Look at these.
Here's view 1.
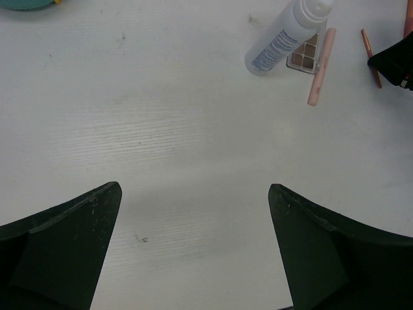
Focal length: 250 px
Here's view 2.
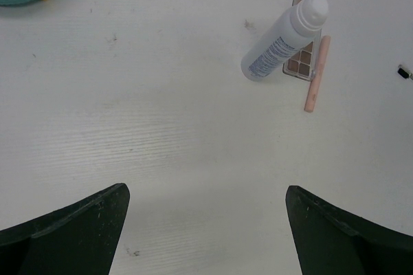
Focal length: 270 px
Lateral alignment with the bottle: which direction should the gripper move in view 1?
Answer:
right
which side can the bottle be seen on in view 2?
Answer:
right
